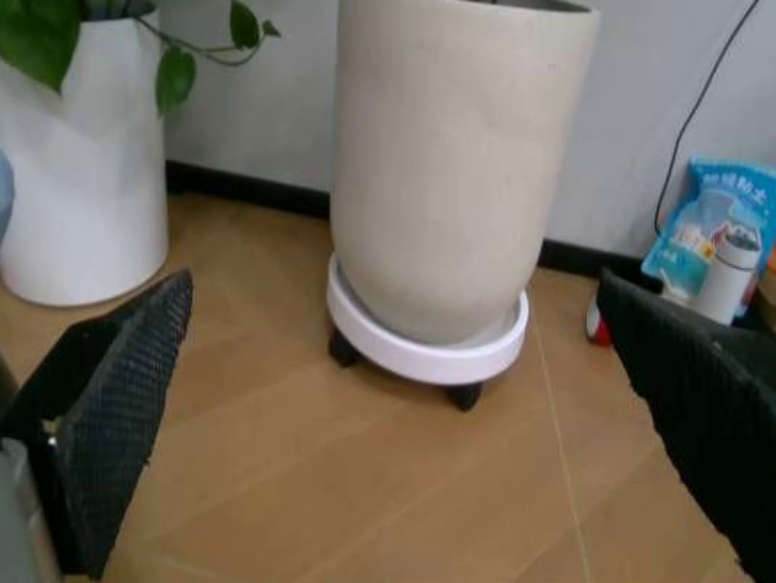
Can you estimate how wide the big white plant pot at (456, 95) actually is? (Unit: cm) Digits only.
35
